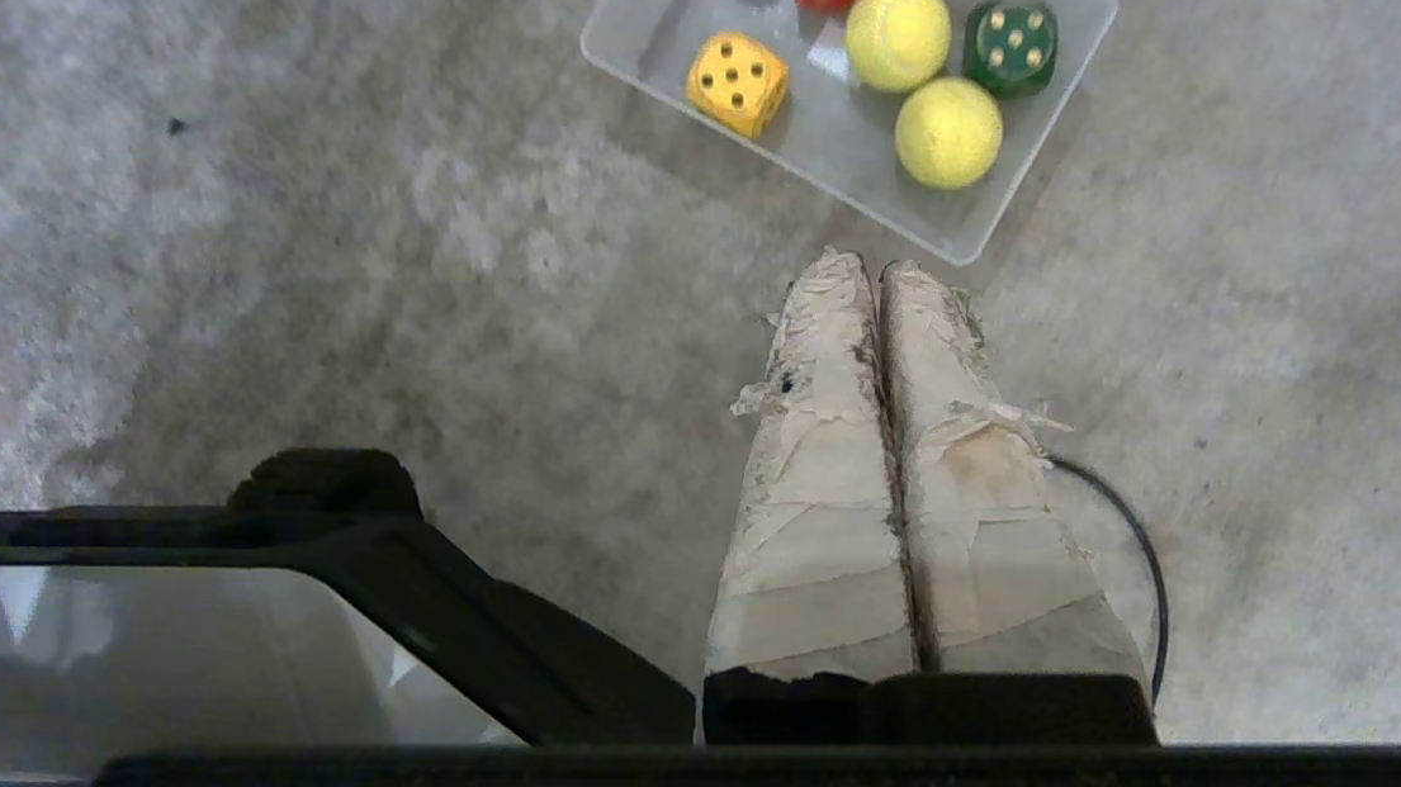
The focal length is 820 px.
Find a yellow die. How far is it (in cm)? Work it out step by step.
Pixel: (734, 75)
Opposite edges: (697, 56), (779, 107)
Size in pixels = sqrt((779 - 697)^2 + (107 - 56)^2) = 97 px
Real size ≈ 5.7 cm
Distance from the camera = focal length * real size / size in pixels = 820 * 5.7 / 97 = 48.2 cm
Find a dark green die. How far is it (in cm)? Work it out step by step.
Pixel: (1011, 31)
Opposite edges: (964, 47), (1056, 47)
Size in pixels = 1056 - 964 = 92 px
Real size ≈ 5.3 cm
Distance from the camera = focal length * real size / size in pixels = 820 * 5.3 / 92 = 47.2 cm
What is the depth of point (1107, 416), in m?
0.54
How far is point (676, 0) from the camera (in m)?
0.54
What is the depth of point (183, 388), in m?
0.57
